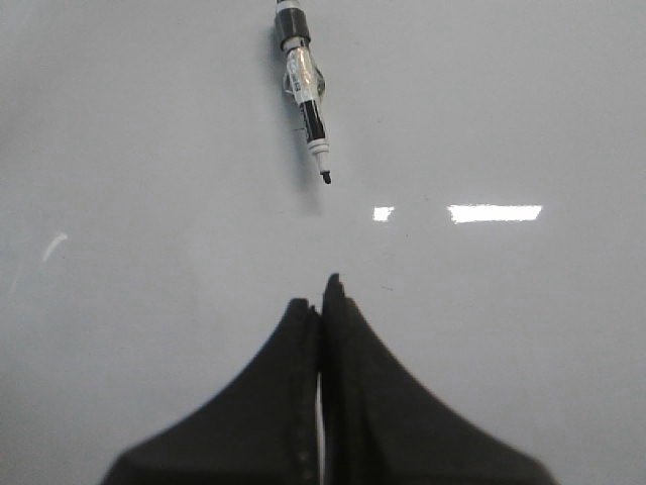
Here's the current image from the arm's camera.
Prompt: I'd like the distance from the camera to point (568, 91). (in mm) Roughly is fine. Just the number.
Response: 362

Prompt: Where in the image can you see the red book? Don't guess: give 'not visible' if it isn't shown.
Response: not visible

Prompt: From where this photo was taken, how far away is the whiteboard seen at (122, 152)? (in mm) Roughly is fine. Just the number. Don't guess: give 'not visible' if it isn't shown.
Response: 376

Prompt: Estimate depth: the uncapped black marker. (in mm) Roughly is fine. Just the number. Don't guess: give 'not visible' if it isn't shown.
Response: 348

